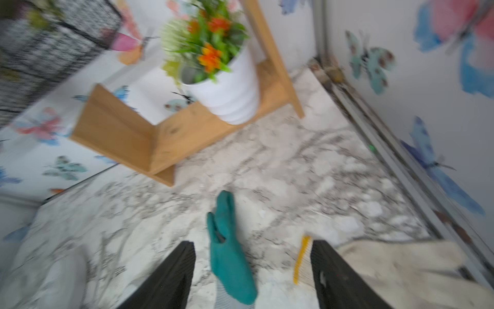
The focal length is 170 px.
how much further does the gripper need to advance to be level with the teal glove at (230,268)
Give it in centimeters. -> That'd be 10.7 cm.
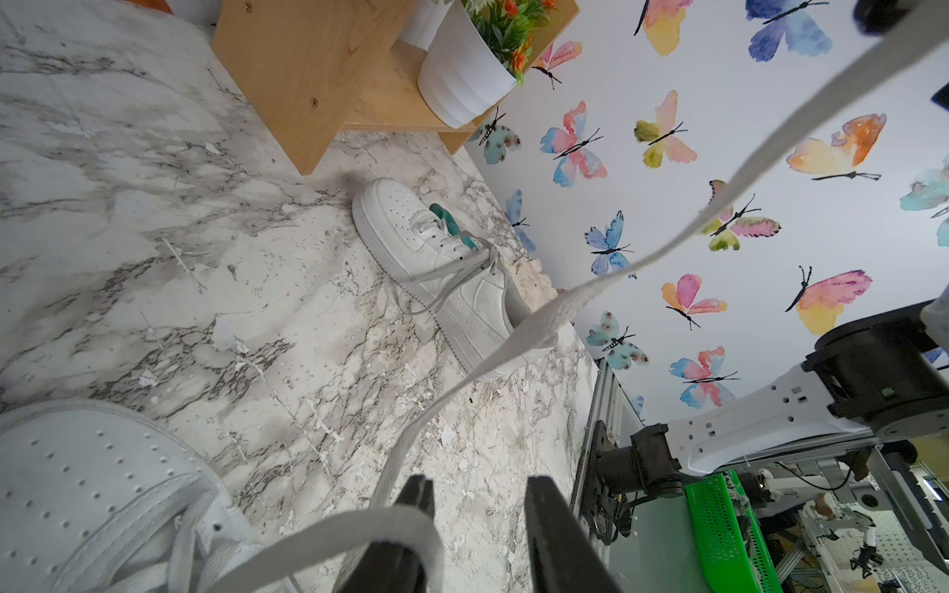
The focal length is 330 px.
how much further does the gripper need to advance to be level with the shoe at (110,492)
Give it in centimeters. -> That'd be 3.0 cm.
